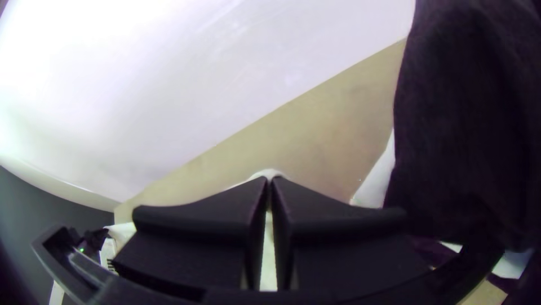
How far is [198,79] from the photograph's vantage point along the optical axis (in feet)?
1.11

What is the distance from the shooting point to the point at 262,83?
0.37 metres

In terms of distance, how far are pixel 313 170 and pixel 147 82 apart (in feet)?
1.08

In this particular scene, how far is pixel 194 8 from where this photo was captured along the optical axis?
22.8 cm

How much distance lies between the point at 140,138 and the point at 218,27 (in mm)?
357

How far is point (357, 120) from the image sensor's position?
21.9 centimetres

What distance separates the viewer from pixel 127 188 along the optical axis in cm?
66.7

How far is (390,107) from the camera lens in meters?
0.20

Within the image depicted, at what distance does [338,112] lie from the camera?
236mm

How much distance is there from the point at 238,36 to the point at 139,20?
0.17m

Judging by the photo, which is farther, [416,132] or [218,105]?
[218,105]

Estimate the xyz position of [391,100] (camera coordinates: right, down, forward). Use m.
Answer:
(0.147, -0.036, 0.203)

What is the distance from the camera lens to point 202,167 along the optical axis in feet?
1.08

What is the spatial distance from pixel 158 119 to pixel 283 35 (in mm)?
324

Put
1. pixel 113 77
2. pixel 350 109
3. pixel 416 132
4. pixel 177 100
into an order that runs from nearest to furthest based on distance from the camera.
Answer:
pixel 416 132 → pixel 350 109 → pixel 113 77 → pixel 177 100

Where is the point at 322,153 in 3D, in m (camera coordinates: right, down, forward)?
(0.062, 0.029, 0.228)

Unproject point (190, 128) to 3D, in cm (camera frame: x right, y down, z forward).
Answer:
(-19.5, -0.2, 44.3)

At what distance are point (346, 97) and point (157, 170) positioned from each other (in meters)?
0.62

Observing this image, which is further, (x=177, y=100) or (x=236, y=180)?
(x=177, y=100)

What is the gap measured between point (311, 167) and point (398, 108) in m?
0.17

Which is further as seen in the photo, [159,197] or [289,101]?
[159,197]

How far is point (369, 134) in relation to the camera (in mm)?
205

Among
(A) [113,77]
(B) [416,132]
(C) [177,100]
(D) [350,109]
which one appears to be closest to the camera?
(B) [416,132]
